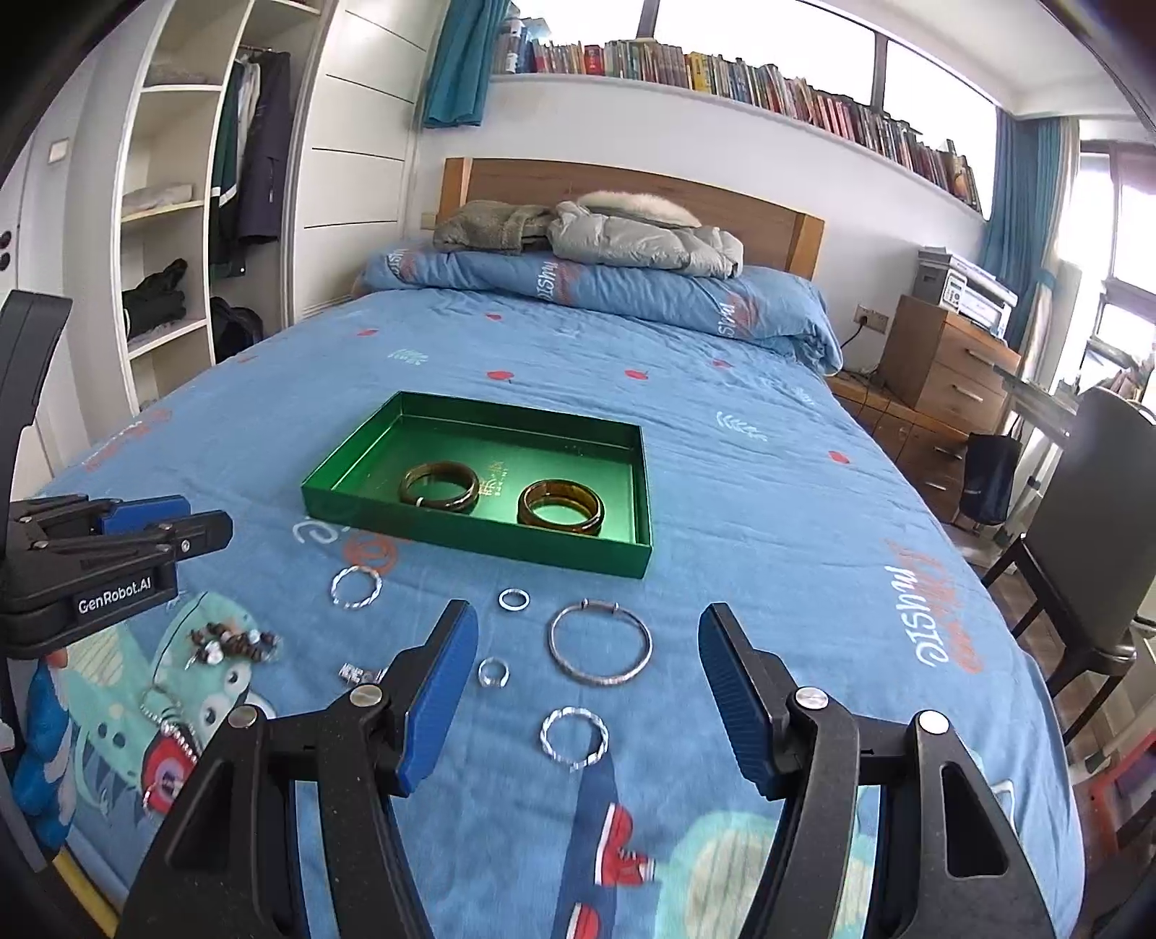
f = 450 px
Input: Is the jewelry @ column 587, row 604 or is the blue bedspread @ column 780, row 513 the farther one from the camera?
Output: It's the blue bedspread.
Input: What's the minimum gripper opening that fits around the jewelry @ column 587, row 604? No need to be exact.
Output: I'd estimate 7 centimetres.
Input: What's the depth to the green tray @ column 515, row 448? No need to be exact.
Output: I'd estimate 49 centimetres.
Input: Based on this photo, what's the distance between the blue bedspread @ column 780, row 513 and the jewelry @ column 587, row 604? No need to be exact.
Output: Best guess: 27 centimetres.
